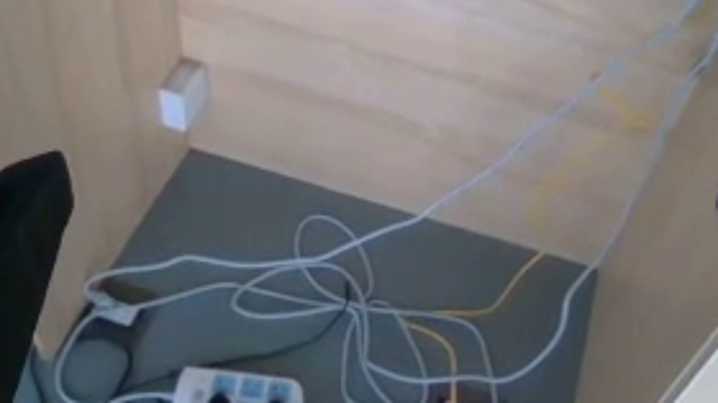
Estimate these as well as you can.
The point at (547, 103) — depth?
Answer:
Approximately 119.6 cm.
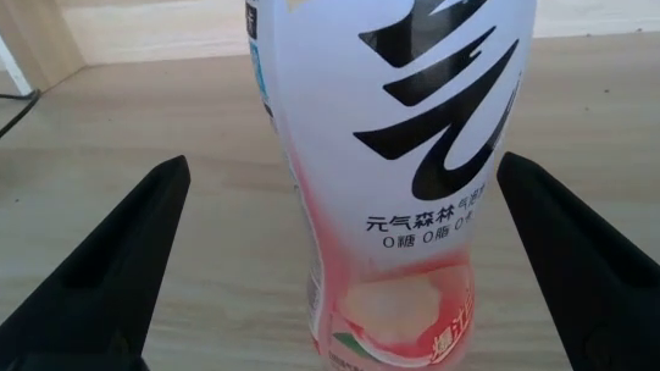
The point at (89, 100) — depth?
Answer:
Approximately 45.7 cm.
